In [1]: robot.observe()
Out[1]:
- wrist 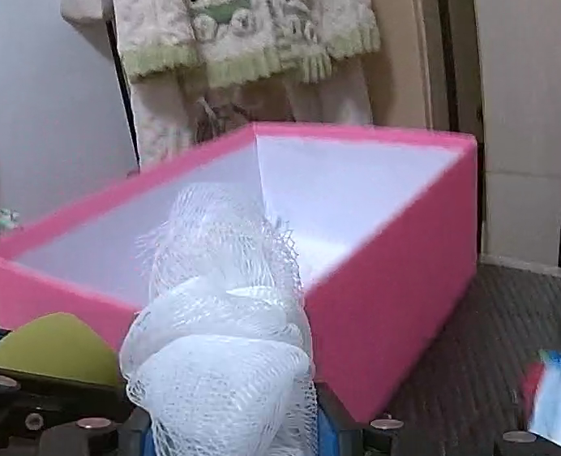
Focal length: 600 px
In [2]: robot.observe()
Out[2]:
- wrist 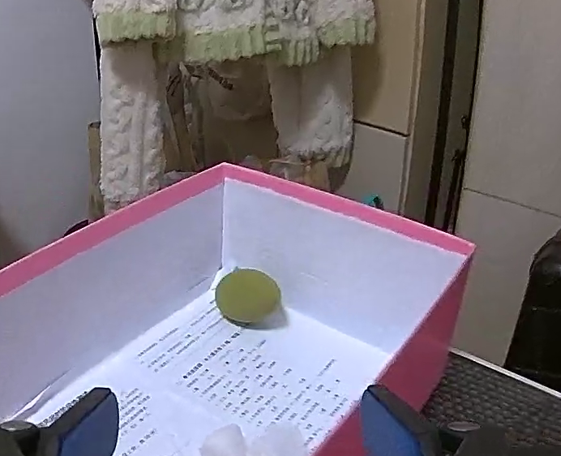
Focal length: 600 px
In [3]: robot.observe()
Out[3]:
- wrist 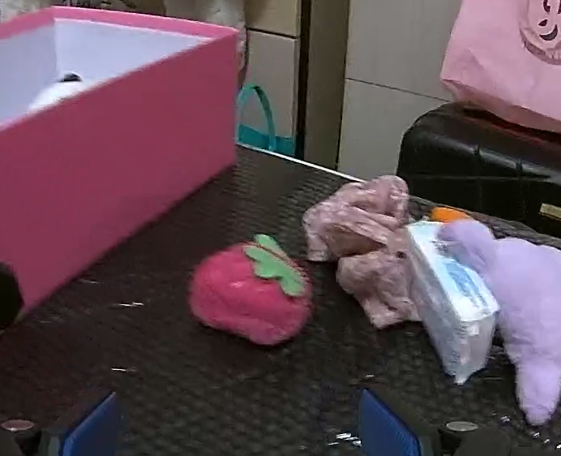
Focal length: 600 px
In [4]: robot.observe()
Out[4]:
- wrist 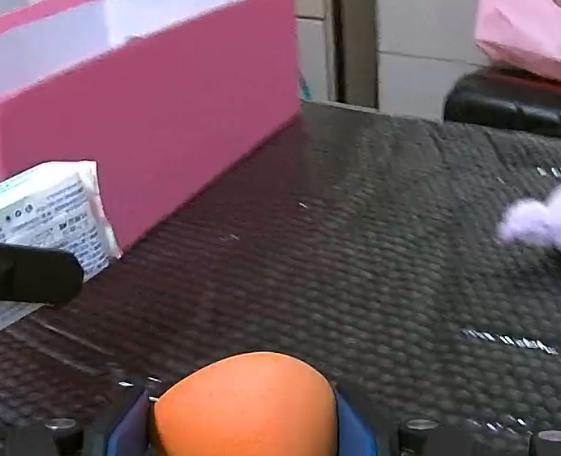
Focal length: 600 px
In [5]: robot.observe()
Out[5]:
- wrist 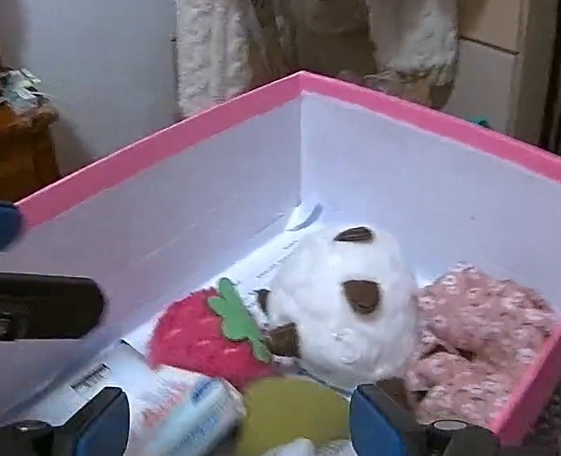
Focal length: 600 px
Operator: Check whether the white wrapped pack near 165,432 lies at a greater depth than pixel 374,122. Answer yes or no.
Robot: No
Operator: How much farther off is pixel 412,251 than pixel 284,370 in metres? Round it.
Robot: Approx. 0.08 m
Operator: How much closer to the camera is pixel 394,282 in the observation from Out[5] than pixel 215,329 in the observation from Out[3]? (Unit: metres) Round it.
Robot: 0.05 m
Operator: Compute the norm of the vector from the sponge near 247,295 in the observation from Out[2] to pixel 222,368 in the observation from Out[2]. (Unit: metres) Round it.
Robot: Approx. 0.06 m
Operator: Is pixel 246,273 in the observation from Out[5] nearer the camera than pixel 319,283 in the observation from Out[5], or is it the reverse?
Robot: Pixel 319,283 in the observation from Out[5]
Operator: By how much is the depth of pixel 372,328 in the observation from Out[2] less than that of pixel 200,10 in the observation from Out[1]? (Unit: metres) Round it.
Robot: 0.59 m
